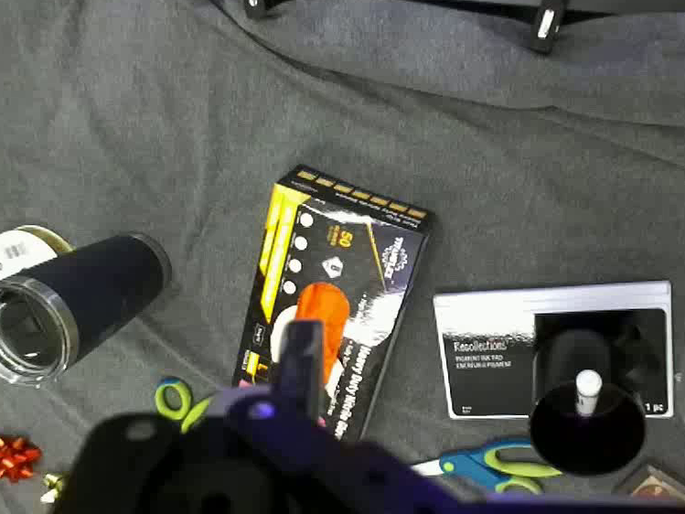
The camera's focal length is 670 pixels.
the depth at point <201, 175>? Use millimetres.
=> about 666 mm
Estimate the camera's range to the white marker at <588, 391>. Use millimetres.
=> about 439 mm
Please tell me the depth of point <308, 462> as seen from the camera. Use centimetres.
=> about 9.4 cm
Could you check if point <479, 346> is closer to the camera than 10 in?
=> no
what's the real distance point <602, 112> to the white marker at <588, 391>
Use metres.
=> about 0.218 m
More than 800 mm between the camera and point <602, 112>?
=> no
